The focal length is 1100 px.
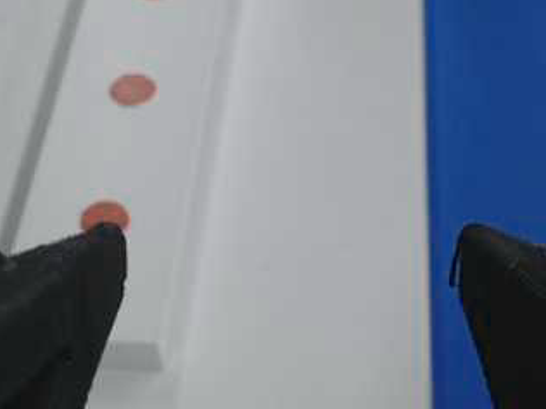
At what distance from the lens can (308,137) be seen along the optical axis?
0.424 m

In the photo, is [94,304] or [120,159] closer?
[94,304]

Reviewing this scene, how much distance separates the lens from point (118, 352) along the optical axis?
1.152 feet

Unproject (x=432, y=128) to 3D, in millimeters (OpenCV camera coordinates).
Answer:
(62, -29, 426)

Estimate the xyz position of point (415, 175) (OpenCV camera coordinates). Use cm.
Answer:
(5.3, -1.1, 41.0)

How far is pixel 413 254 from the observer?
38.6 centimetres

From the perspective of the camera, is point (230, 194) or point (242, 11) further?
point (242, 11)

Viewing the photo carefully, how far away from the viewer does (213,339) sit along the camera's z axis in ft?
1.206

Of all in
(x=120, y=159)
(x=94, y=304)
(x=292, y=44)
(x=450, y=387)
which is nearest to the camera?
(x=94, y=304)

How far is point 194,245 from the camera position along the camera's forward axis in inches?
15.26

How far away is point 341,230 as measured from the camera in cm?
39.5

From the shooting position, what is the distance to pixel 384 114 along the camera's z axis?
429mm

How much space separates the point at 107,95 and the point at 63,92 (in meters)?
0.018

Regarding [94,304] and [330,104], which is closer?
[94,304]

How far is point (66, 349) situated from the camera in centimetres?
14.3

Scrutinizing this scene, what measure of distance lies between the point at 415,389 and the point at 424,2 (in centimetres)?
19.1

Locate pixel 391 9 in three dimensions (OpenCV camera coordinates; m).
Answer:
(0.050, -0.083, 0.468)

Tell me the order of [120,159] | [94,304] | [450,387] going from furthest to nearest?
[120,159] > [450,387] > [94,304]

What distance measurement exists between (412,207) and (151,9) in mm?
137

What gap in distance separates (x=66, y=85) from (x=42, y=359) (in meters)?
0.301

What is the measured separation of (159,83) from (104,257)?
27.1 centimetres

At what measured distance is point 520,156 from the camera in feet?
1.364
